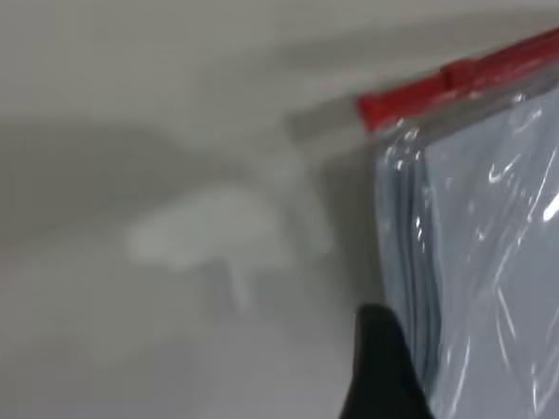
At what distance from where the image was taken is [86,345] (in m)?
0.19

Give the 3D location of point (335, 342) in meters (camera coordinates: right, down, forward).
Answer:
(0.022, 0.051, 0.223)

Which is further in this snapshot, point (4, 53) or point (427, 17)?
point (427, 17)

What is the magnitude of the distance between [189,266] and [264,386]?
2.06 inches

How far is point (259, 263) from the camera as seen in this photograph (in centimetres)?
21.4

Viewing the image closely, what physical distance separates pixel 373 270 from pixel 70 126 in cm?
12.5

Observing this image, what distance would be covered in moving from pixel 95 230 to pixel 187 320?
44 millimetres

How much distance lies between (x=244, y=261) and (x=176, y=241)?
26 millimetres

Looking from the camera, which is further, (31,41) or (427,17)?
(427,17)

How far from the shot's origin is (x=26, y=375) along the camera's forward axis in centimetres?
18.2

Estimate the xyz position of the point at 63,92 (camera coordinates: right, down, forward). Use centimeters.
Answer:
(-7.0, -3.8, 19.1)

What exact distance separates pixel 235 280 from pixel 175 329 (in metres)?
0.03

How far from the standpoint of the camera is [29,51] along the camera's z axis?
0.614ft

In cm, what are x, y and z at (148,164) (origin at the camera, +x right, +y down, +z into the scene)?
(-4.5, -1.6, 20.0)

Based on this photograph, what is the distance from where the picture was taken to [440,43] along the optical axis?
248 millimetres

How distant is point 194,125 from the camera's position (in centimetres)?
20.7

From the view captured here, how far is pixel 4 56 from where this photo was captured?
184mm

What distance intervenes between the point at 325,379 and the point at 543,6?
7.75 inches

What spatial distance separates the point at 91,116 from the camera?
0.635 ft

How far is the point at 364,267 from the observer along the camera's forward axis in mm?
231
